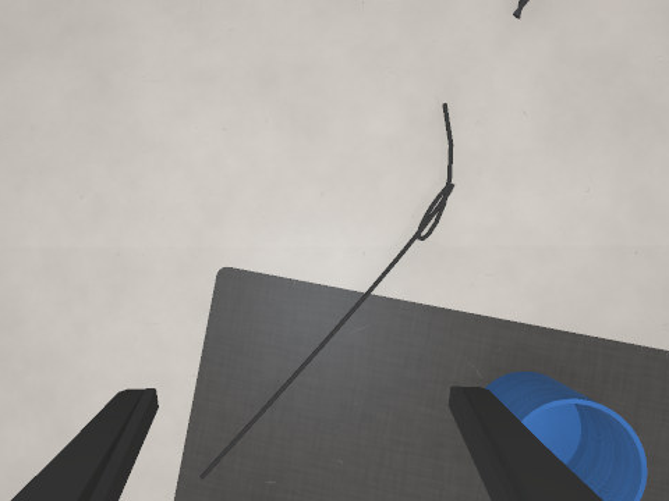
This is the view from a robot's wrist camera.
**Length of the straight line joining the spot at pixel (32, 248) and the mug @ (577, 433)?
[A] 1861 mm
[B] 471 mm
[C] 745 mm
[D] 1178 mm**
B

**How far away does the spot at pixel (551, 358) sit from the point where this was shot?
[A] 189 mm
[B] 525 mm
[C] 266 mm
[D] 374 mm**
D

**From this vantage point, how far off is the mug @ (577, 433)?
[A] 368 mm
[B] 1097 mm
[C] 635 mm**
A

**Range to the spot at pixel (407, 358)?
[A] 224 mm
[B] 80 mm
[C] 134 mm
[D] 375 mm**
D

**distance the spot at pixel (598, 95) and the spot at pixel (363, 57)
[A] 954 mm
[B] 556 mm
[C] 188 mm
[D] 324 mm**
C

**i need the depth for the spot at pixel (363, 57)
[A] 385 mm
[B] 245 mm**
A

**How far off is the spot at pixel (32, 248) from whoever took this picture?
[A] 84 mm
[B] 180 mm
[C] 40 mm
[D] 383 mm**
D

**For this image, determine the depth of the spot at pixel (406, 180).
[A] 224 mm
[B] 649 mm
[C] 382 mm
[D] 132 mm**
C

